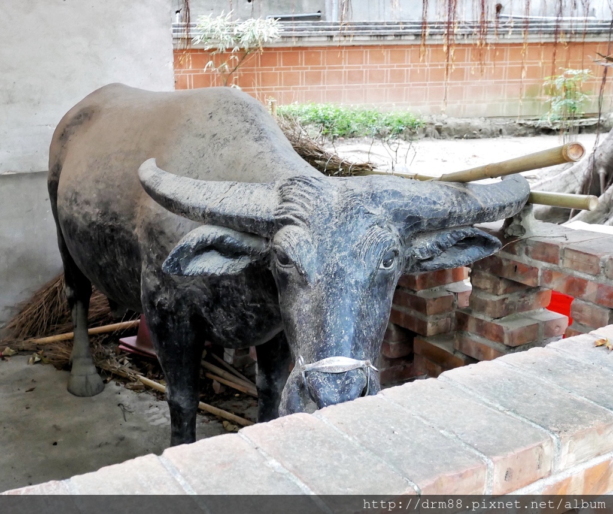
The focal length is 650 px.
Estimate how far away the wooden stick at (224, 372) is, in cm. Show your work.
Edges: (201, 363), (255, 388)
Actual span ~ 35.7 cm
Span in the image = sqrt((255 - 201)**2 + (388 - 363)**2) = 60 px
Distance = focal length * actual span / span in the image = 650 * 35.7 / 60 = 386.8 cm
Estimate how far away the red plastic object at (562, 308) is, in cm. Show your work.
Edges: (546, 308), (571, 316)
Actual span ~ 13.8 cm
Span in the image = sqrt((571 - 546)**2 + (316 - 308)**2) = 26 px
Distance = focal length * actual span / span in the image = 650 * 13.8 / 26 = 345.0 cm
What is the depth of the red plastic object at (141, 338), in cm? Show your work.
Edges: (141, 314), (141, 354)
Actual span ~ 25.8 cm
Span in the image = 354 - 314 = 40 px
Distance = focal length * actual span / span in the image = 650 * 25.8 / 40 = 419.2 cm
